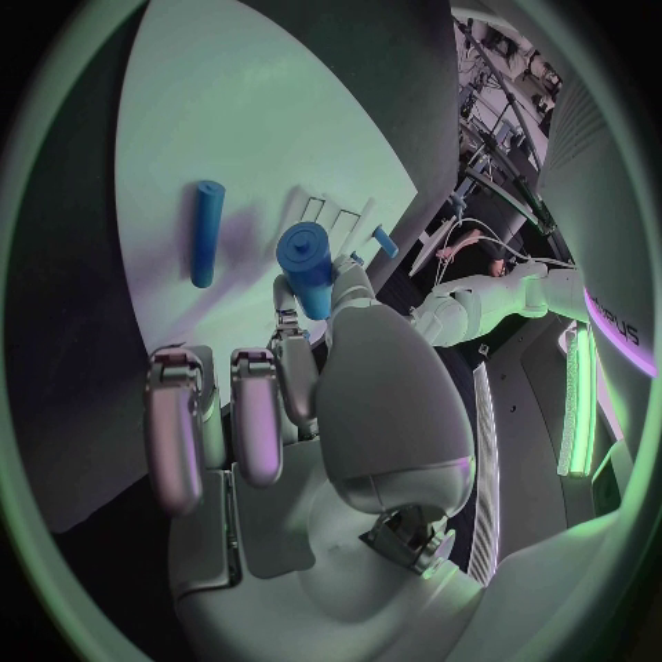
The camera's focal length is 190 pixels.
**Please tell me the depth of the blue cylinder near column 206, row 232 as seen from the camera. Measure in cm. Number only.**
8.2

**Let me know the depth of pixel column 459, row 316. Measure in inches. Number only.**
12.4

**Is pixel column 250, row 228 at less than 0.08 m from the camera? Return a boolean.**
False

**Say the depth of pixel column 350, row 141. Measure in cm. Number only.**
11.9

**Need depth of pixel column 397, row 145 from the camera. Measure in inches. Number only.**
6.2

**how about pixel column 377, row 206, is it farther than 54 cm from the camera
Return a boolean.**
False

